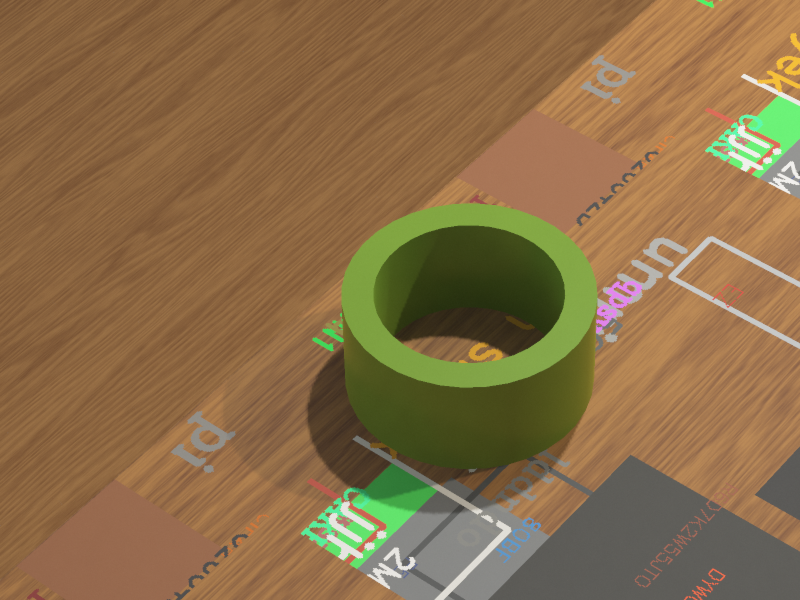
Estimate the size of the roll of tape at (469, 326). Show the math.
Real span ~ 11.1 cm
Endpoints: (469, 204), (469, 468)
Span in pixels = 468 - 204 = 264 px
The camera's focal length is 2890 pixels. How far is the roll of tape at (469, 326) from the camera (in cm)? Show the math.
Depth = focal length * real span / span in pixels = 2890 * 11.1 / 264 = 121.5 cm
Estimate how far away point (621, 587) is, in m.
1.099
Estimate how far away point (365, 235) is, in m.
2.468
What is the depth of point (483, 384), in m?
1.108
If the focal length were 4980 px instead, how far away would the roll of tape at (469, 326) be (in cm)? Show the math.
Depth = focal length * real span / span in pixels = 4980 * 11.1 / 264 = 209.4 cm
